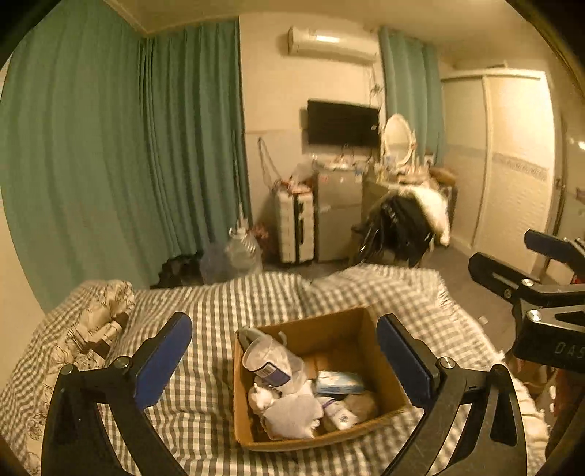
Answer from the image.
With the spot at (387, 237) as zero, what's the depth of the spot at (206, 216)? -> About 91 centimeters
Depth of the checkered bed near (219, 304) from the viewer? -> About 46 centimeters
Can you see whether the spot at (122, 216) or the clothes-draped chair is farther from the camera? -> The spot at (122, 216)
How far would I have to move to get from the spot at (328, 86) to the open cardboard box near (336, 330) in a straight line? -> About 215 centimeters
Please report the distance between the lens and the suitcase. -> About 177 centimeters
